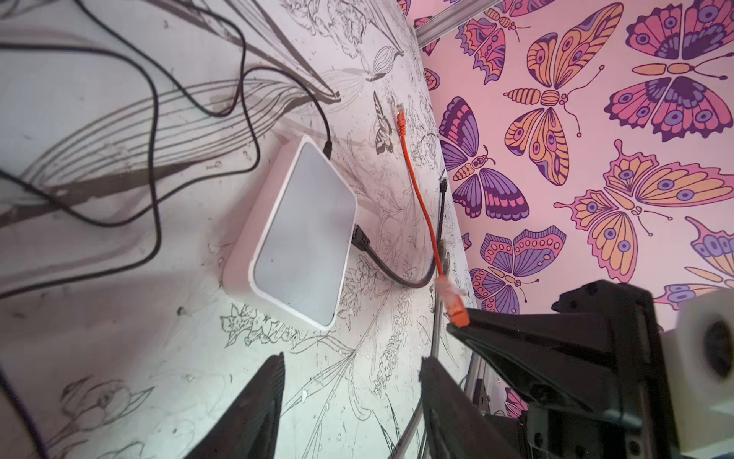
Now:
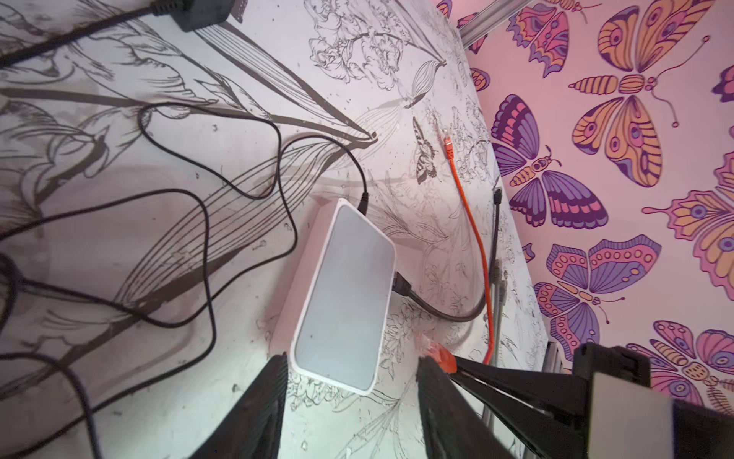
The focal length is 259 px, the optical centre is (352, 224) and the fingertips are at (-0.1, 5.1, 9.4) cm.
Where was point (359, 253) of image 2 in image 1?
[322, 194]
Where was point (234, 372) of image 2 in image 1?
[180, 294]
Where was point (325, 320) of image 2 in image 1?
[287, 250]
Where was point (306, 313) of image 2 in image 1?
[267, 236]
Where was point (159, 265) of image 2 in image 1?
[87, 154]
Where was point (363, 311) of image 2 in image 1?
[324, 254]
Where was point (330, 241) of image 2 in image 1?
[294, 173]
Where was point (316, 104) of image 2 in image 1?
[281, 43]
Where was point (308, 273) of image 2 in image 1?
[269, 201]
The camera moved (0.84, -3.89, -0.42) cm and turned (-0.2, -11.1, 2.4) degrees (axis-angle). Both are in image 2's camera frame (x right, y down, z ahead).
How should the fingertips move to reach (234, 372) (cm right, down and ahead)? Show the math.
Match in image 1: (180, 294)
Lens distortion: small
With the camera's turn undone = (180, 294) rotated by (0.2, 11.1, -2.4) degrees = (248, 292)
Shift in y = 292 - 372 = -80 px
Pixels from centre = 292 - 224 = 68 px
Depth = (focal length · move down - pixels from centre · move ahead) / shift = (259 · (-3.89) - 68 · (-0.42)) / (-80) = (-1007.51 - (-28.56)) / (-80) = -978.95 / (-80) = 12.2 cm
Right of the camera ≈ -5.6 cm
Down from the camera ≈ 6.5 cm
Offset = (right, down, depth) - fingertips = (-5.6, 6.5, 12.2) - (-0.1, 5.1, 9.4) = (-5.5, 1.4, 2.8) cm
Is that point where the fingertips would close? no
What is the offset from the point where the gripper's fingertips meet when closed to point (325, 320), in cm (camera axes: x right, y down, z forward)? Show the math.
Match in image 1: (287, 250)
Lens distortion: small
With the camera's turn undone = (287, 250) rotated by (0.2, 11.1, -2.4) degrees = (340, 250)
Shift in y = 250 - 320 = -70 px
Pixels from centre = 250 - 224 = 26 px
Depth = (focal length · move down - pixels from centre · move ahead) / shift = (259 · (-3.89) - 26 · (-0.42)) / (-70) = (-1007.51 - (-10.92)) / (-70) = -996.59 / (-70) = 14.2 cm
Right of the camera ≈ -1.5 cm
Down from the camera ≈ 5.0 cm
Offset = (right, down, depth) - fingertips = (-1.5, 5.0, 14.2) - (-0.1, 5.1, 9.4) = (-1.4, -0.1, 4.8) cm
Is that point where the fingertips would close? no
